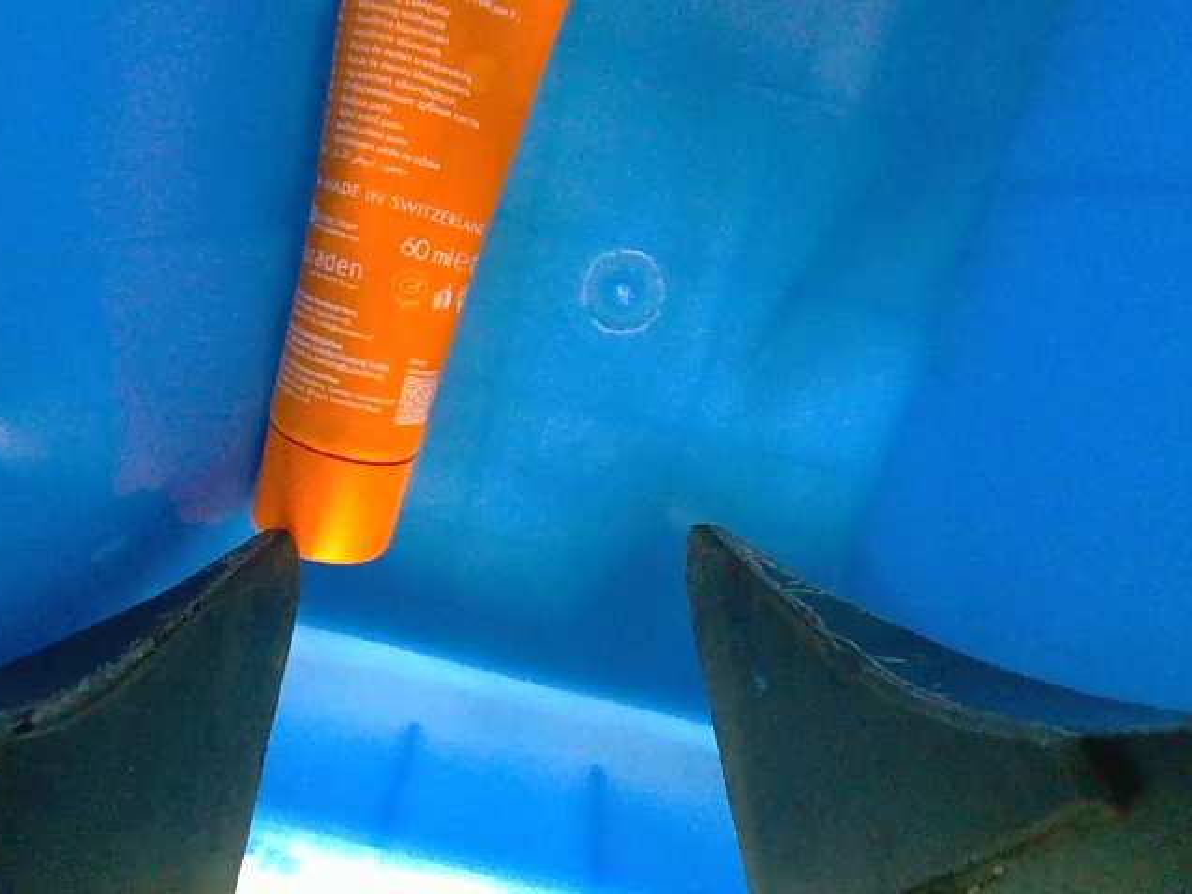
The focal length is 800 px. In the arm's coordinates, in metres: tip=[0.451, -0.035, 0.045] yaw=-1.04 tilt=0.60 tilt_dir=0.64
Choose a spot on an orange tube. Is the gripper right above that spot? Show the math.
Orange tube: pixel (442, 60)
Going straight down, the gripper lands at: (501, 498)
Error right in the picture ≈ -0.007 m
Error up in the picture ≈ 0.083 m
Picture right, in the arm's axes = (cos(yaw), sin(yaw)) = (cos(-1.04), sin(-1.04)) = (0.506, -0.862)
Picture up, in the arm's axes = (-sin(yaw), cos(yaw)) = (0.862, 0.506)
Move = error right × picture right + error up × picture up = -0.007 × (0.506, -0.862) + 0.083 × (0.862, 0.506) = (0.068, 0.048) m
Goal = tip + move = (0.451, -0.035) + (0.068, 0.048) = (0.519, 0.013) m
Distance to move = √(0.068² + 0.048²) = 0.083 m
Lined up (within 0.02 m)? 0.083 ≥ 0.02, so no
